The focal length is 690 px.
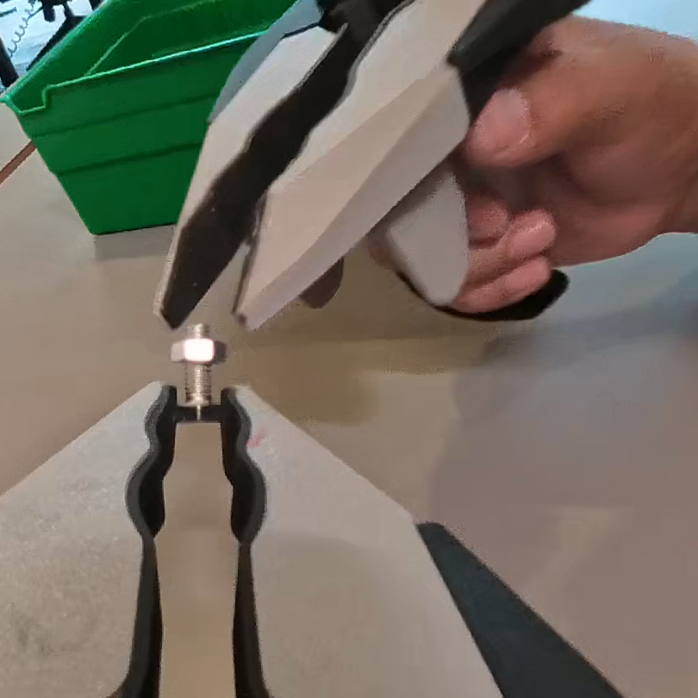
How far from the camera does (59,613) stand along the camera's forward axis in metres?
0.071

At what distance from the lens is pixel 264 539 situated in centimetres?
8.9

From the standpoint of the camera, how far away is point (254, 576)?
82 millimetres

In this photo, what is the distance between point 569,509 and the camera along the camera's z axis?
24.4 cm

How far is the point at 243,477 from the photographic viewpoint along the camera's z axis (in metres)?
0.105

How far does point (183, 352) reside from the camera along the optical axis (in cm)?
13.8

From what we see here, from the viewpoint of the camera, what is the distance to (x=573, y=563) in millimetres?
228

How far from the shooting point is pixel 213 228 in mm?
161

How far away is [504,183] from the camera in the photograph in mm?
245
